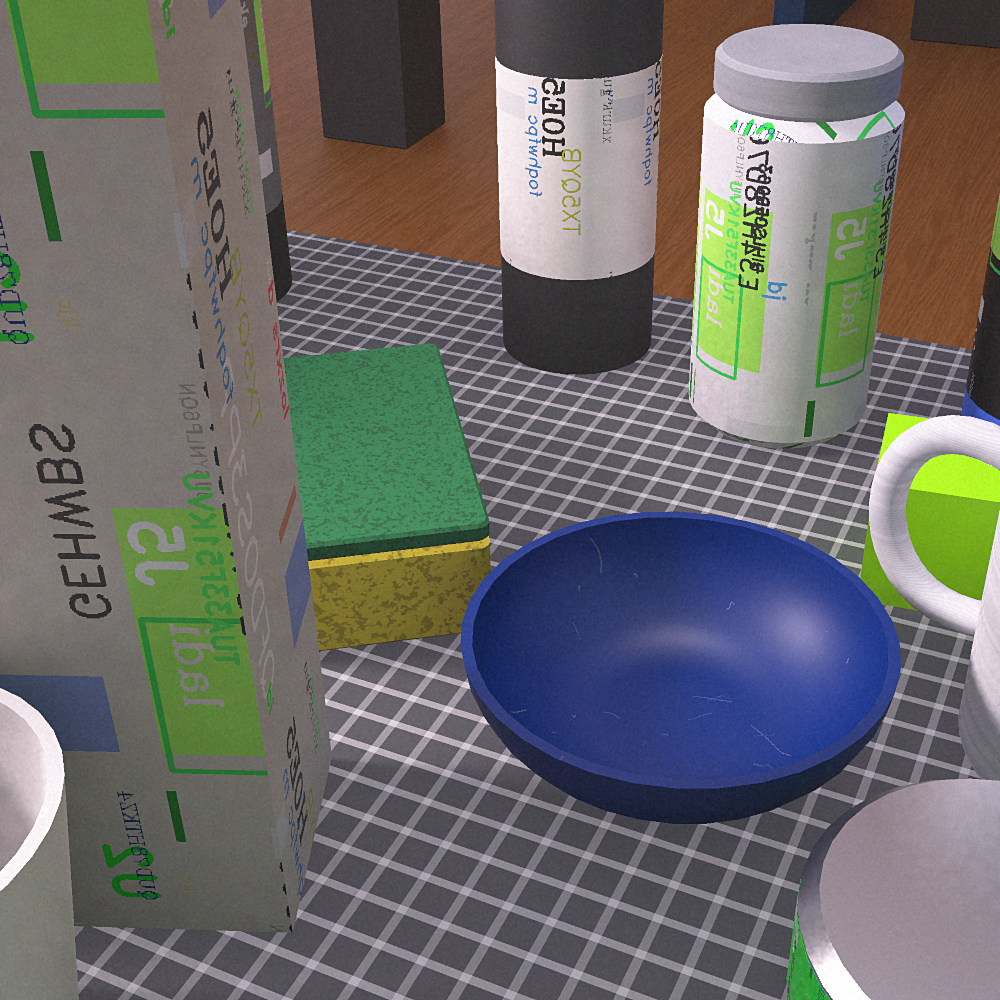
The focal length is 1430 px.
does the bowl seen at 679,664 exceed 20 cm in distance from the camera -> yes
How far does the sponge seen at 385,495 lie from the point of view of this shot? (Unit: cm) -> Close to 41.4 cm.
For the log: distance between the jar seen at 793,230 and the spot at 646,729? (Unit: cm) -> It's about 17.3 cm.
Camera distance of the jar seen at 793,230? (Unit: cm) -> About 45.4 cm from the camera.
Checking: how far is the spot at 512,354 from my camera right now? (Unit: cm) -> Approximately 56.7 cm.
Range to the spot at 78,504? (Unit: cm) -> The spot at 78,504 sits about 26.7 cm away.
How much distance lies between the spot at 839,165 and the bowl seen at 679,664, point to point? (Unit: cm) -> Roughly 16.4 cm.
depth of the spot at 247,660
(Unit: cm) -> It's roughly 28.6 cm from the lens.
